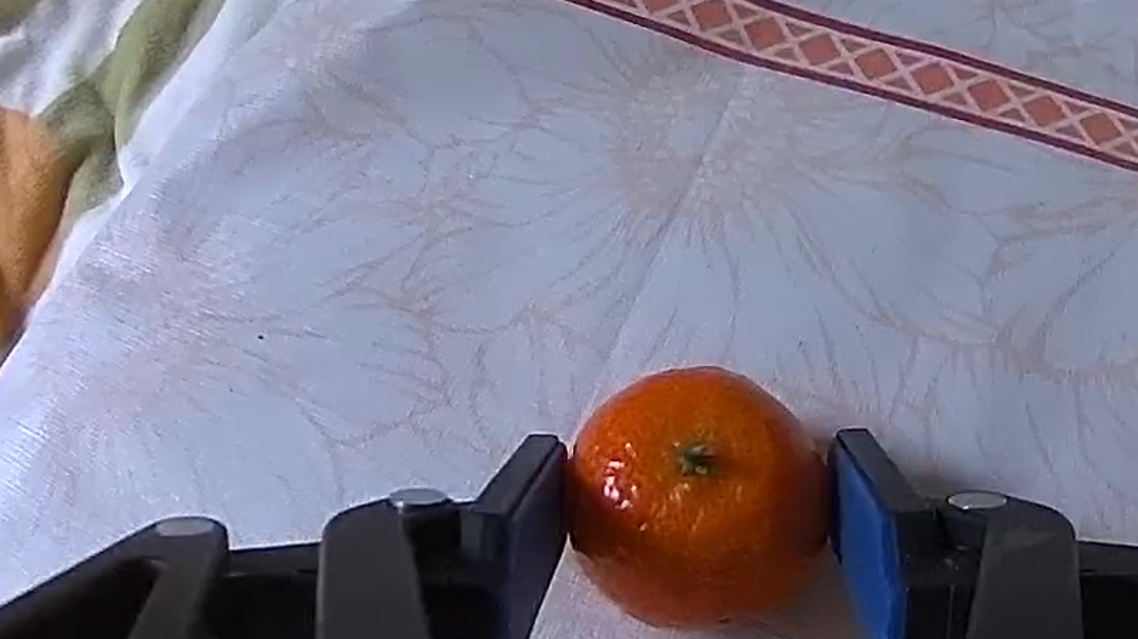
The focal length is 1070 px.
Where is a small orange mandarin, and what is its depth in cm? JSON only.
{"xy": [696, 488], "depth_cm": 14.1}
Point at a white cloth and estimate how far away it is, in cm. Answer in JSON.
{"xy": [1110, 165], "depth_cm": 20.6}
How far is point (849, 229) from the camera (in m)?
0.200
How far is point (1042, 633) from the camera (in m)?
0.081
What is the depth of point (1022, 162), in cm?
20.7
